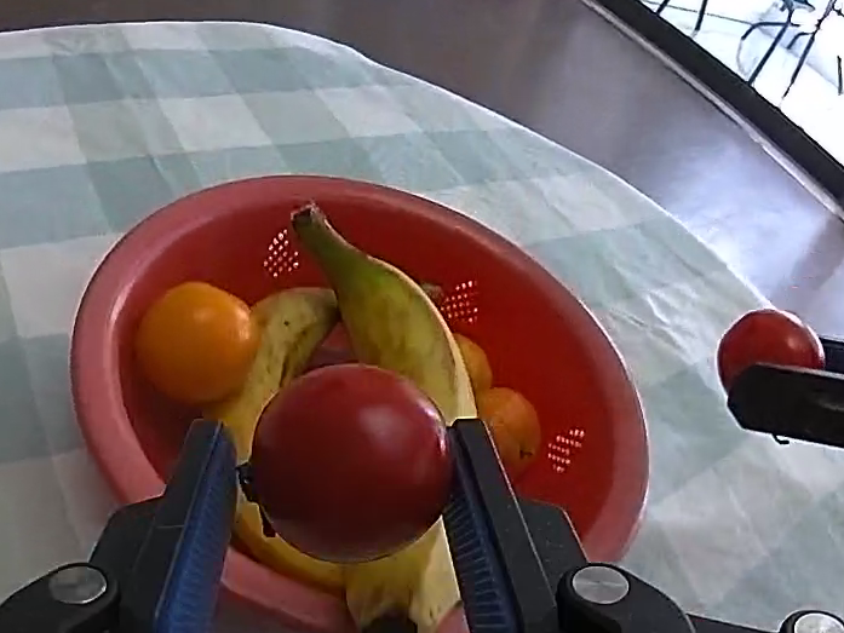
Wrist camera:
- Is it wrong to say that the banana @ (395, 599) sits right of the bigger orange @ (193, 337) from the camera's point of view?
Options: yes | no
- no
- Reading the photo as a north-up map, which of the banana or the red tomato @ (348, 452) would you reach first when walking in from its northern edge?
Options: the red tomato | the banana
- the red tomato
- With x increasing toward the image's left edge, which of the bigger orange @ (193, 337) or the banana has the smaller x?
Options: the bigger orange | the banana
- the banana
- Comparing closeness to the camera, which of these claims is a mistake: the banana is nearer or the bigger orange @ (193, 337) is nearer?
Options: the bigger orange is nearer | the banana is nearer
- the bigger orange is nearer
